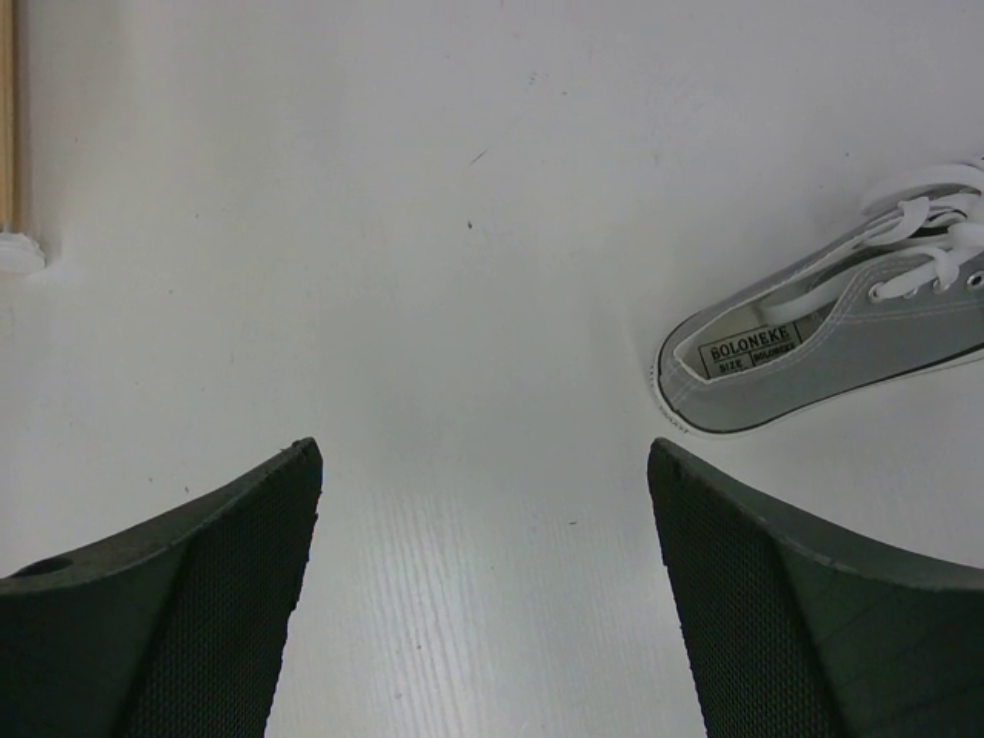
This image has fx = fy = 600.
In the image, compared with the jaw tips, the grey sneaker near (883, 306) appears higher.
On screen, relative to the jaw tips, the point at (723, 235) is higher.
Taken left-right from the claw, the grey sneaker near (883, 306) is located 17.3 centimeters to the right.
